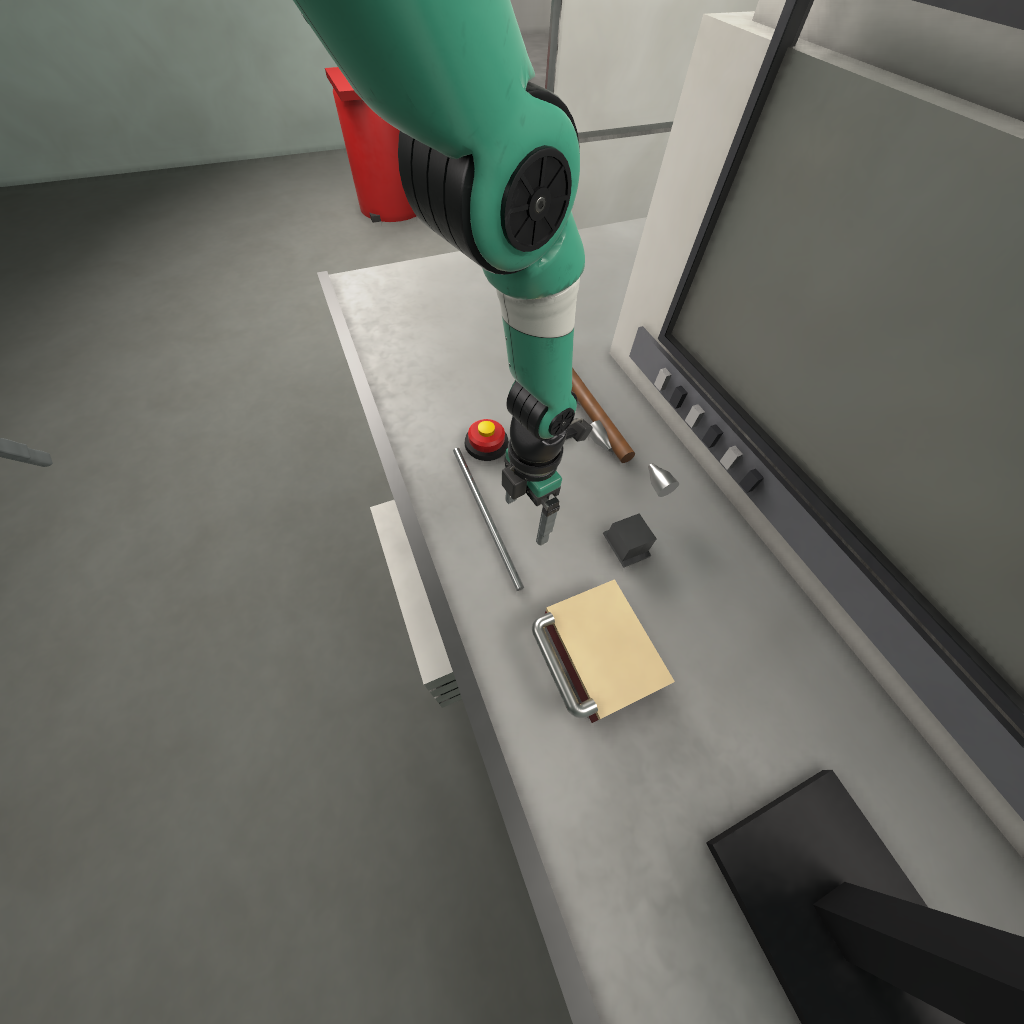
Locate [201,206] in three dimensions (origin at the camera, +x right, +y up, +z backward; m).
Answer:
(-2.192, 2.156, -2.988)

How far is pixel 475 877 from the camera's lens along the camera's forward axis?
1.145m

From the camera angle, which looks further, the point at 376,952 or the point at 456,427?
the point at 376,952

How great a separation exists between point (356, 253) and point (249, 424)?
1514mm

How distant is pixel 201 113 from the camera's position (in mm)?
3122

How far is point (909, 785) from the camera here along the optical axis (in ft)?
2.095

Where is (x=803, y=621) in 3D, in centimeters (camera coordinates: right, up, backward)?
(52.8, -19.9, -76.7)

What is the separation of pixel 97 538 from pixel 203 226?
7.918 feet

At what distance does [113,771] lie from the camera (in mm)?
1238

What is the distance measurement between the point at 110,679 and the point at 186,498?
0.700 m

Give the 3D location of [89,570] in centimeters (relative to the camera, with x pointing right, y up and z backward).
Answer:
(-155.3, -21.5, -155.6)

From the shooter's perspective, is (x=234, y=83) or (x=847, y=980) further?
(x=234, y=83)

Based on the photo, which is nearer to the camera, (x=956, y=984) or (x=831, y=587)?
(x=956, y=984)

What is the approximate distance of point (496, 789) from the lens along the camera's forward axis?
1.988ft

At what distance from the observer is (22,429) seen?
1.886m

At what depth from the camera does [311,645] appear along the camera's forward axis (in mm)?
1447

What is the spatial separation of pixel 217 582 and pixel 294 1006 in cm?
120.6

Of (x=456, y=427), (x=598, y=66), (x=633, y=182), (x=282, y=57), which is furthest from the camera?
(x=282, y=57)

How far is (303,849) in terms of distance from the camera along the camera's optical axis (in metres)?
1.162

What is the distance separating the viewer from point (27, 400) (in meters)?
1.977

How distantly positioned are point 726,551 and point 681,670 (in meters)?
0.265

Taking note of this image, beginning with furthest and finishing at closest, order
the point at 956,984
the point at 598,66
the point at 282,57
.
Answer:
the point at 282,57 → the point at 598,66 → the point at 956,984

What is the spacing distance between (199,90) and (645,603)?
4.627 m
